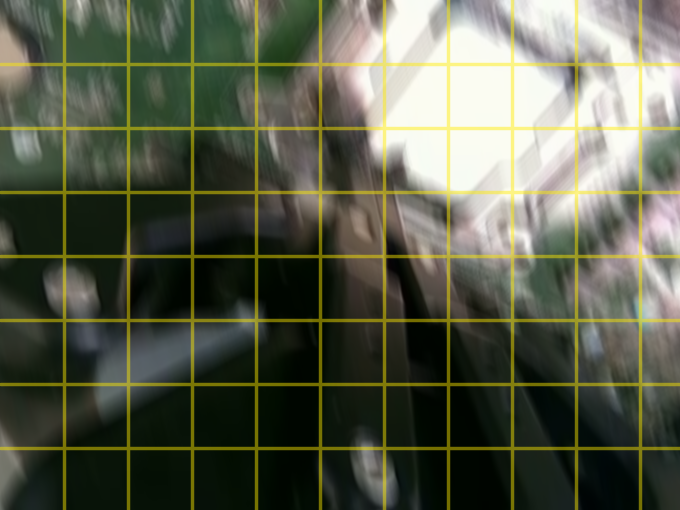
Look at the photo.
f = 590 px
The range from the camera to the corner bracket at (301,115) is 15.6 centimeters.
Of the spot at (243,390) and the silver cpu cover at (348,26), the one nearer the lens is the spot at (243,390).
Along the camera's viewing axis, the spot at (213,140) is 16.5 centimeters out.
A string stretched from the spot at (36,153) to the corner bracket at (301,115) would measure 8.1 centimeters.
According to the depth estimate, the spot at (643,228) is 18.0 centimeters from the camera.
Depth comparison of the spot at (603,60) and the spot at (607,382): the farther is the spot at (607,382).
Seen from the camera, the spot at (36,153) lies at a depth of 16.9 centimeters.
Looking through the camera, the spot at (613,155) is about 16.9 centimeters away.
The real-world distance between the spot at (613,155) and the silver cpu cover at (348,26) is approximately 8.5 centimeters.
